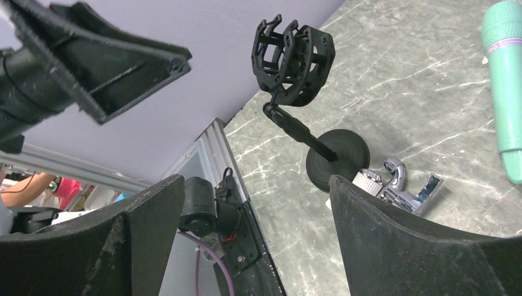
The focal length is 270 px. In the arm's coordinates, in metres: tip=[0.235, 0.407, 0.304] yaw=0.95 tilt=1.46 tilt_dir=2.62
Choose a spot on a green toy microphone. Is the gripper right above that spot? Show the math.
Green toy microphone: pixel (503, 18)
Spot straight below the gripper: (402, 254)
Offset right in the picture ≈ 0.196 m
Offset up in the picture ≈ 0.248 m
Picture right, in the arm's axes = (cos(yaw), sin(yaw)) = (cos(0.95), sin(0.95)) = (0.582, 0.813)
Picture up, in the arm's axes = (-sin(yaw), cos(yaw)) = (-0.813, 0.582)
Move = offset right * picture right + offset up * picture up = 0.196 * (0.582, 0.813) + 0.248 * (-0.813, 0.582) = (-0.088, 0.304) m
Goal = tip + move = (0.235, 0.407) + (-0.088, 0.304) = (0.147, 0.711) m
Length of the move = sqrt((-0.088)^2 + 0.304^2) = 0.316 m
Lined up (within 0.02 m)? 0.316 >= 0.02, so no
